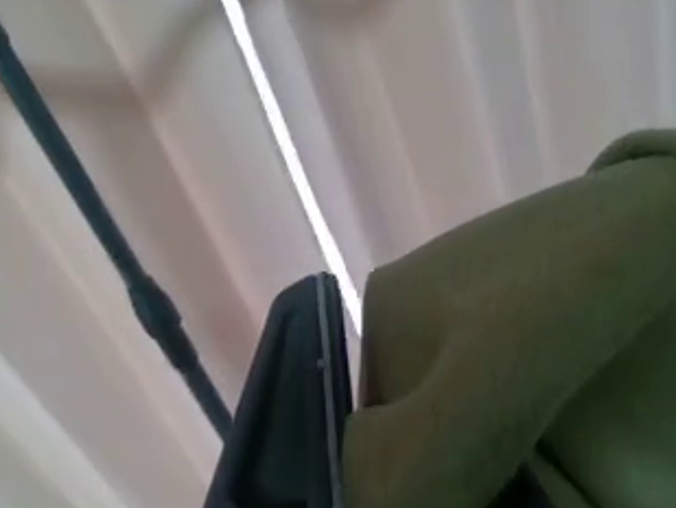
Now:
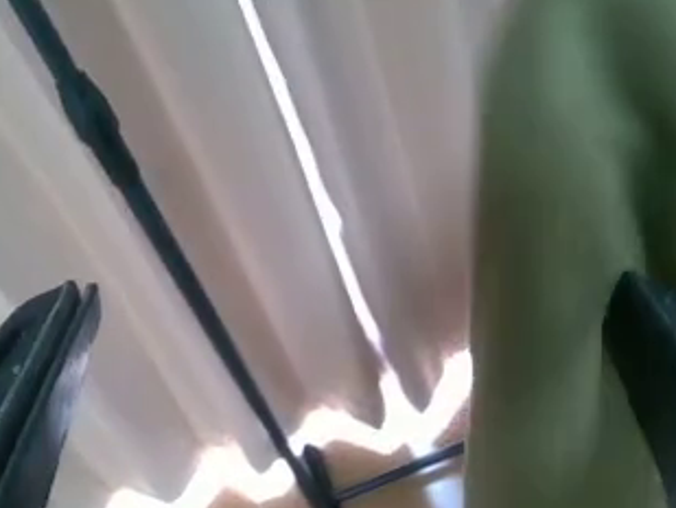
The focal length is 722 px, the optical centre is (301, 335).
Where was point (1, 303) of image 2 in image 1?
[63, 434]
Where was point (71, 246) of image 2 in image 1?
[130, 385]
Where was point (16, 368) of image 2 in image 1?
on the gripper
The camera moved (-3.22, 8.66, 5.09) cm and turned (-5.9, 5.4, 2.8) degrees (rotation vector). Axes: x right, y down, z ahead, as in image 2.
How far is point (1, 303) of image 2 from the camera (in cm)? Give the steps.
In image 1: (63, 434)
Lens distortion: small
With the camera's turn undone = (63, 434) rotated by (5.9, -5.4, -2.8) degrees = (-9, 375)
Parallax in y = 375 - 303 = 72 px
Pixels from centre = 375 - 335 = 40 px
Depth = (focal length · move down - pixels from centre · move ahead) / parallax = (722 · 8.66 - 40 · 5.09) / 72 = (6252.52 - 203.6) / 72 = 6048.92 / 72 = 84.0 cm
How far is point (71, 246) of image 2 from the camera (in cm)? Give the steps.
In image 1: (130, 385)
Lens distortion: small
With the camera's turn undone = (130, 385) rotated by (5.9, -5.4, -2.8) degrees = (58, 321)
Parallax in y = 321 - 246 = 75 px
Pixels from centre = 321 - 335 = -14 px
Depth = (focal length · move down - pixels from centre · move ahead) / parallax = (722 · 8.66 - (-14) · 5.09) / 75 = (6252.52 - (-71.26)) / 75 = 6323.78 / 75 = 84.3 cm
